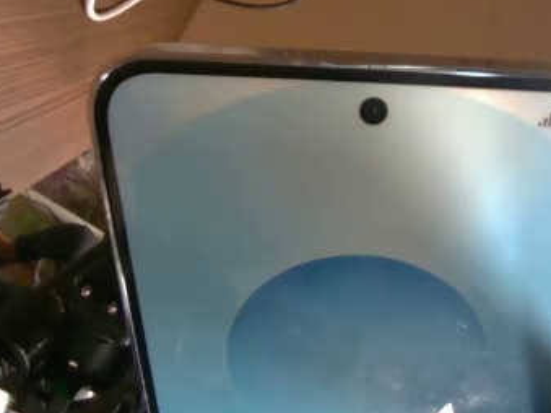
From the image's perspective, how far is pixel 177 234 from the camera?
0.255 feet

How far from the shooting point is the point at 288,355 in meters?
0.084

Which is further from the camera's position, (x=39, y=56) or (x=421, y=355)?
(x=39, y=56)

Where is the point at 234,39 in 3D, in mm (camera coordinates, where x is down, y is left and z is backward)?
(-276, 63, -898)

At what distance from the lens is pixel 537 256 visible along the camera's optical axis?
0.071m

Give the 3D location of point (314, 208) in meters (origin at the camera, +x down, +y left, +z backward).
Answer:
(0.000, -0.006, -0.073)

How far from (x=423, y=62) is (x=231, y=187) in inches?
1.19

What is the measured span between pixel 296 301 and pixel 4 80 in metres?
0.501

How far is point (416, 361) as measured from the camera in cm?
8.1

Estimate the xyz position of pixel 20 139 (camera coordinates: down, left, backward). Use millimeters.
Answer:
(-73, 272, -615)

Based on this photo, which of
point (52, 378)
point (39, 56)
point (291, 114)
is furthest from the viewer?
point (39, 56)

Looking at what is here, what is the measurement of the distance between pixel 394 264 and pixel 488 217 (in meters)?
0.015

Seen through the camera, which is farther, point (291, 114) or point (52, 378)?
point (52, 378)

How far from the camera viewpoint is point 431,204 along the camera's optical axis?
7.0 cm

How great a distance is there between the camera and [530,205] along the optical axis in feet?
0.224

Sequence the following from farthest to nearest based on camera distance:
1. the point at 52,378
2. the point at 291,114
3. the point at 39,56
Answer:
the point at 39,56, the point at 52,378, the point at 291,114

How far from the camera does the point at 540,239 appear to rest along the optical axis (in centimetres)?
7.0

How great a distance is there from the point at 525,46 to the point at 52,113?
68.9 centimetres

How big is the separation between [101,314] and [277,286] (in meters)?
0.348

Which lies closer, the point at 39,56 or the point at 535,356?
the point at 535,356

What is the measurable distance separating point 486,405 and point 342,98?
56mm

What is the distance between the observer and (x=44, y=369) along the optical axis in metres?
0.496

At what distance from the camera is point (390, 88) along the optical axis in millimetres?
65
